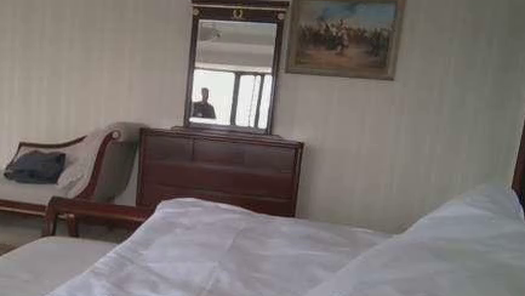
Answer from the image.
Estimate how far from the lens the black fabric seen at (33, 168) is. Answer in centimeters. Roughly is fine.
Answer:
351
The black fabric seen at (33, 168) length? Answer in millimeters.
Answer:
427
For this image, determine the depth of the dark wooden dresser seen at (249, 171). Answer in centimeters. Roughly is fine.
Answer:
335
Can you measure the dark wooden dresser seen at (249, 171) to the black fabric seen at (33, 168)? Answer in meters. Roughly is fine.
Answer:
1.58
